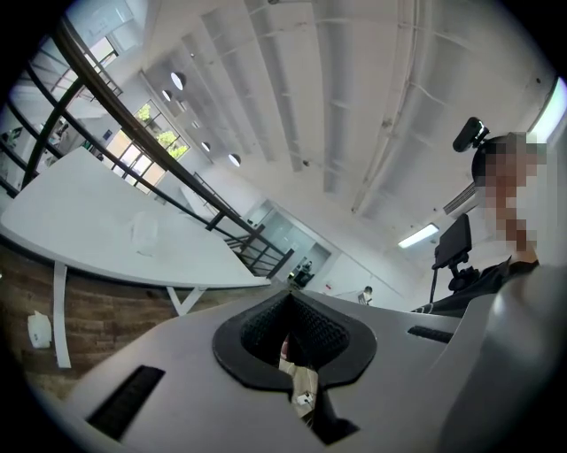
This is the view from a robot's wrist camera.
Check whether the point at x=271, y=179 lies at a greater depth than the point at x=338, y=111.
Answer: Yes
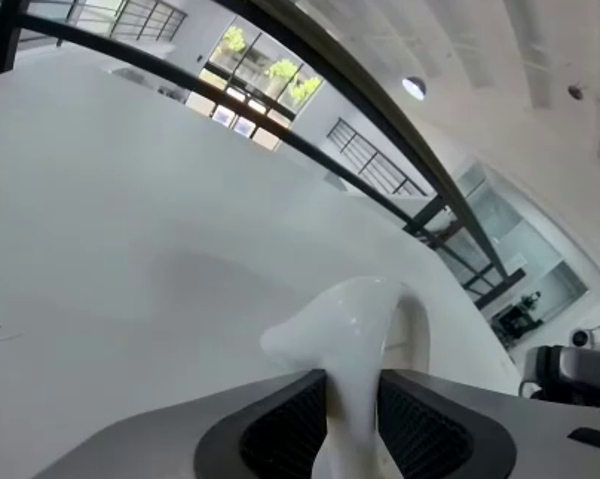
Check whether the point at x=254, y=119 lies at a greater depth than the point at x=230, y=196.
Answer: Yes
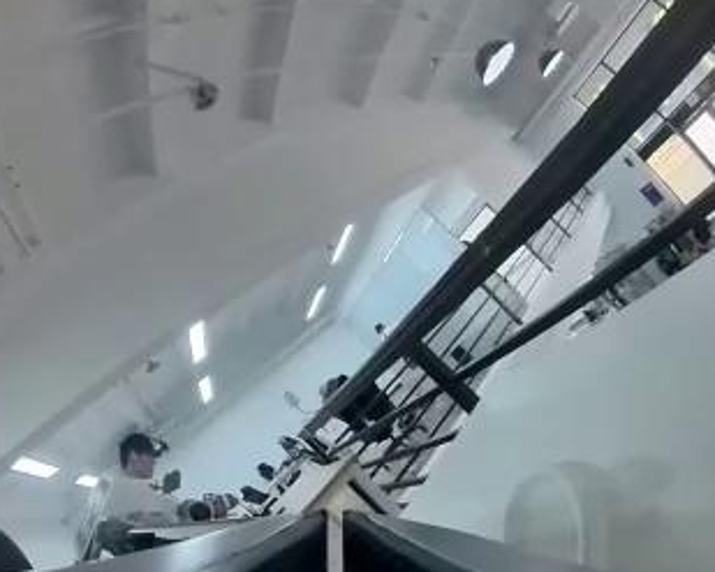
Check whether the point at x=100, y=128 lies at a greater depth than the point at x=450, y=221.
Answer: No
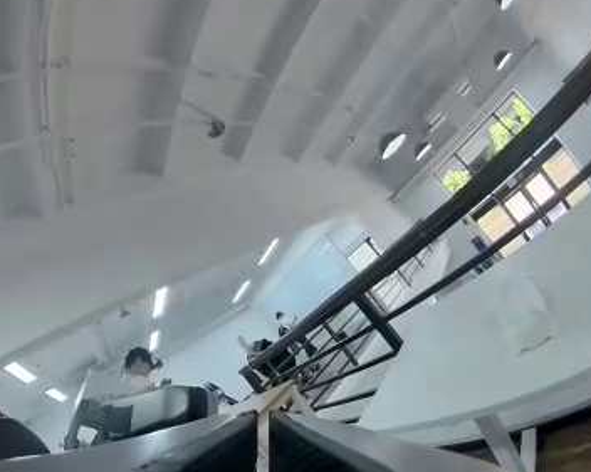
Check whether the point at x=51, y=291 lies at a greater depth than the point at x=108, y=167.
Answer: No
